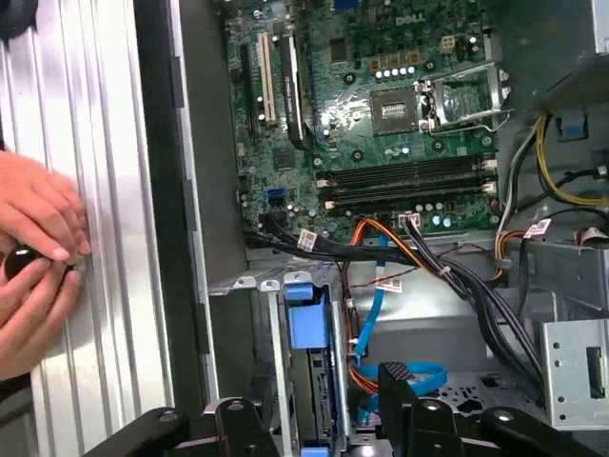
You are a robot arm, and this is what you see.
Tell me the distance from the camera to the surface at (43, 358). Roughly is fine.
41cm
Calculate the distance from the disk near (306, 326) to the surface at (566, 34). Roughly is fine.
24cm
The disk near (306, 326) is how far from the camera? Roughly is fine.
23cm
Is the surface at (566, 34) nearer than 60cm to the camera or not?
yep
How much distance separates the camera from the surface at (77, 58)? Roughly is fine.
43cm
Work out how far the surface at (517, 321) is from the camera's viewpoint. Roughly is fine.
27cm
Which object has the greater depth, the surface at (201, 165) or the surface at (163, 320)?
the surface at (163, 320)
